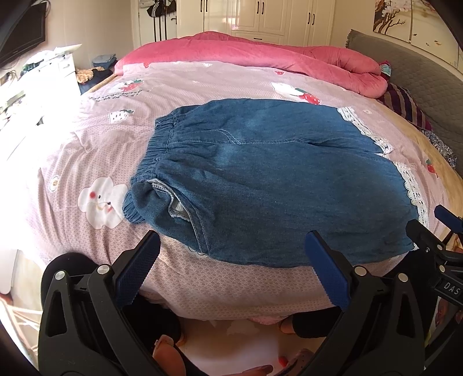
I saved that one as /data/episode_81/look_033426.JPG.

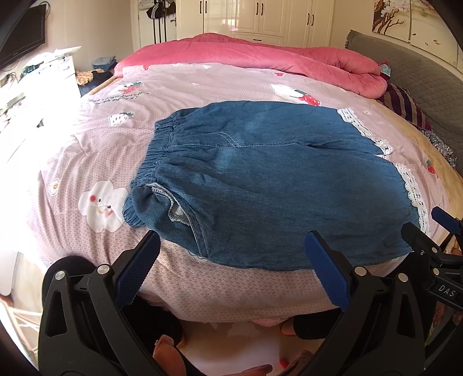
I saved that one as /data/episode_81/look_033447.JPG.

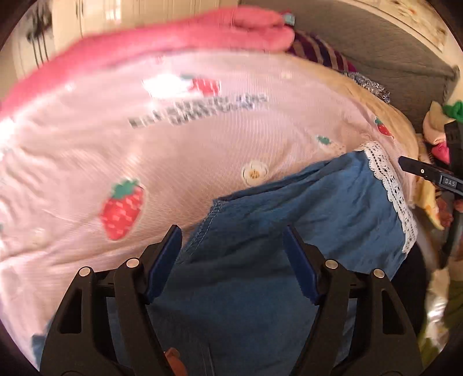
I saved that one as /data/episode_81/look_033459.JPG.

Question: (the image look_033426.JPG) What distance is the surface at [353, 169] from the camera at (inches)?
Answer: Roughly 9.4 inches from the viewpoint.

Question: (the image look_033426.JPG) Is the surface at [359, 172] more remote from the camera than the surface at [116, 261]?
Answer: Yes

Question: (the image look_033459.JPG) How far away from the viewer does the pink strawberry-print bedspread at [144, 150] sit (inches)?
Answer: The depth is 8.1 inches.

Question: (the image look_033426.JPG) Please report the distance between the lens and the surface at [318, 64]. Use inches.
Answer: 25.1 inches.

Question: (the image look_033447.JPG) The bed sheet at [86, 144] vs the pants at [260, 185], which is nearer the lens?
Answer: Should be the pants.

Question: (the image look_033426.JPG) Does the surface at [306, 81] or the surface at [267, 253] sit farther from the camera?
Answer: I'd go with the surface at [306, 81].

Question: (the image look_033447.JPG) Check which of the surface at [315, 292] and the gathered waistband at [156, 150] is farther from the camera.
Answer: Looks like the gathered waistband at [156, 150].

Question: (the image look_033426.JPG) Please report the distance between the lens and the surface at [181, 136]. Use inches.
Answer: About 9.8 inches from the camera.

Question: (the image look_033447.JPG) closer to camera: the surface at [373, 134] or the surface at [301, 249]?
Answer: The surface at [301, 249].

